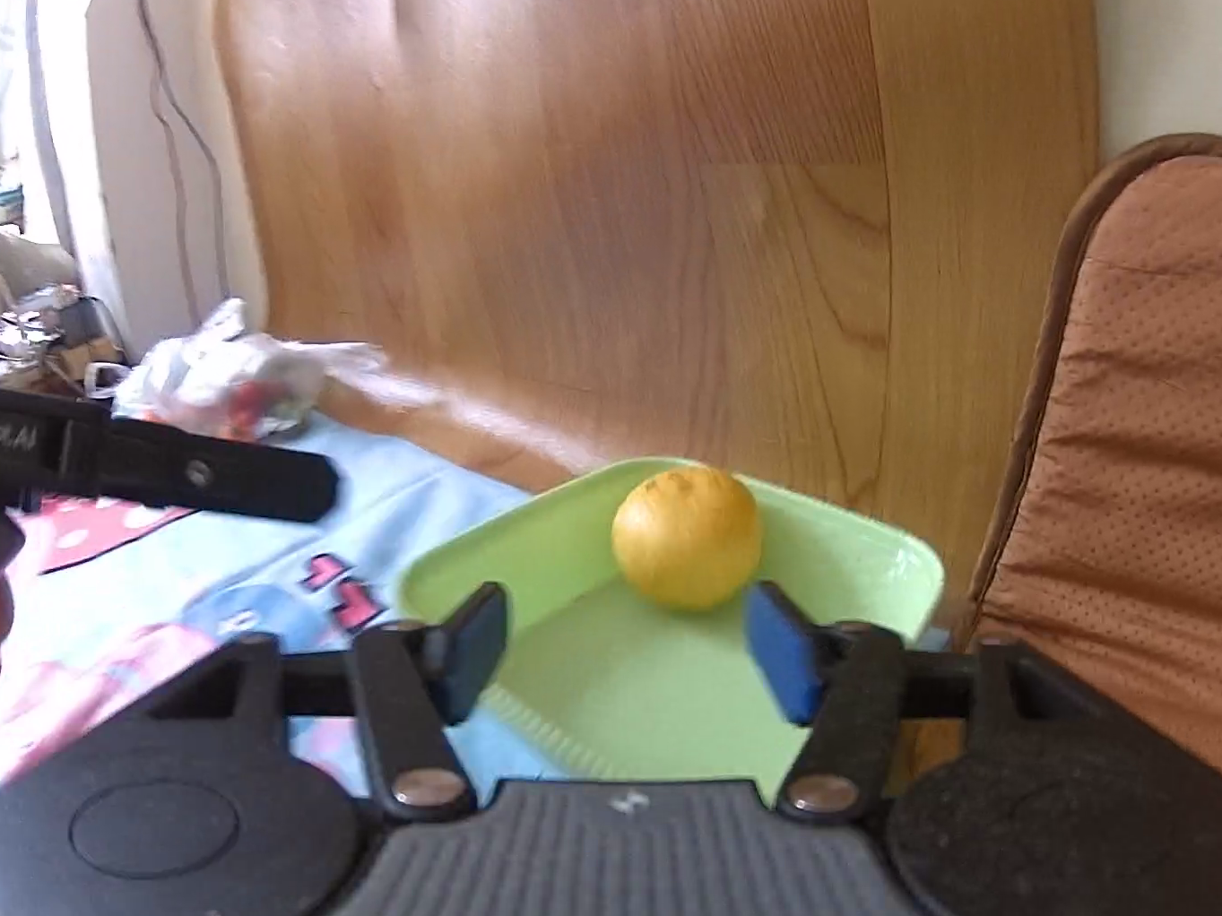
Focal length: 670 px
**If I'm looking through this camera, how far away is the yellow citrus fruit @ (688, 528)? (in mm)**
279 mm.

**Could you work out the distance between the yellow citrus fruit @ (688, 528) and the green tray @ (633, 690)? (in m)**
0.072 m.

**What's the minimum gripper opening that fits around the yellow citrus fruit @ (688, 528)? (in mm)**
66 mm.

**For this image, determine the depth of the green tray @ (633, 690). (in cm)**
26.0 cm.

